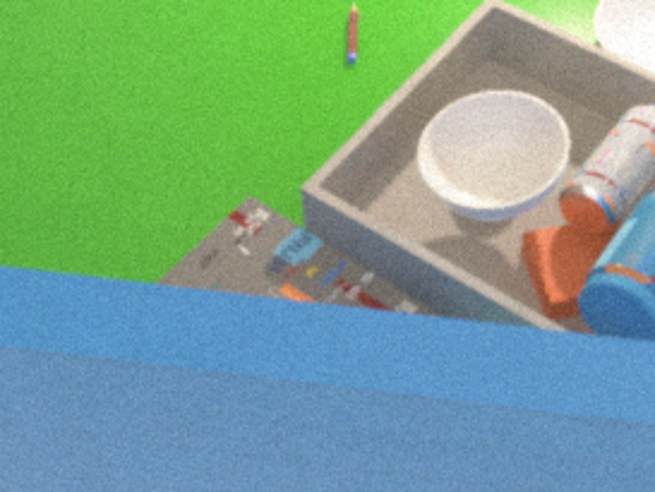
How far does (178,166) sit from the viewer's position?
105.4cm

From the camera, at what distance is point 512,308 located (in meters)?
0.860

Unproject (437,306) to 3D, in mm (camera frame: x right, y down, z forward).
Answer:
(93, 50, 927)

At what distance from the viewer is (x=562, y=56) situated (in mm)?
1052

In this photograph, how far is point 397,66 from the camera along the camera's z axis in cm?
112.3

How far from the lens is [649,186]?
101.8 cm

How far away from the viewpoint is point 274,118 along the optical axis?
108.6 centimetres

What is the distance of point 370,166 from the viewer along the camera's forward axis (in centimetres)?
101.1

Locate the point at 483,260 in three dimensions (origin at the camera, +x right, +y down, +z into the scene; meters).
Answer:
(0.138, 0.013, 0.975)

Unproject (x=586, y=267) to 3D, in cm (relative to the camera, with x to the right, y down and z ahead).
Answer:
(22.0, 1.8, 93.2)

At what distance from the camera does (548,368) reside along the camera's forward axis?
0.239 metres

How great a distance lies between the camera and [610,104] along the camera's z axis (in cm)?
105.5
